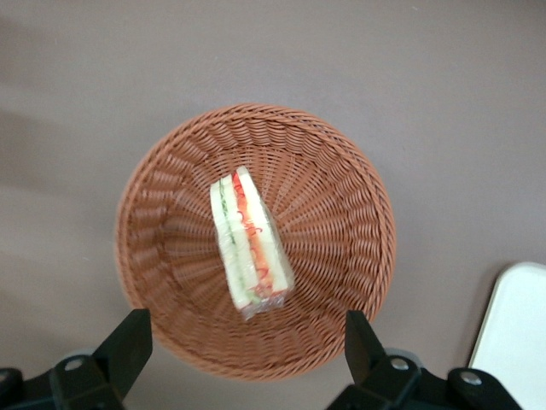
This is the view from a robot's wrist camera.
Question: Find the depth of the basket at (349,222). Give it in cm. A rough figure will do.
Answer: 39

Question: What's the distance from my viewpoint to the tray at (515,337), in cm? A rough figure will do.
Answer: 41

Question: From the camera's point of view, is the sandwich at (248,243) more than 20 centimetres away?
Answer: yes

Question: Is the spot at (216,355) more in the foreground than the spot at (137,361)?
Answer: no

Question: Next, the distance between the sandwich at (248,243) and the tray at (515,337). Give it in cm. A rough figure will do.
Answer: 36

Question: Camera distance of the spot at (48,266), in cm? A rough figure will do.
Answer: 40

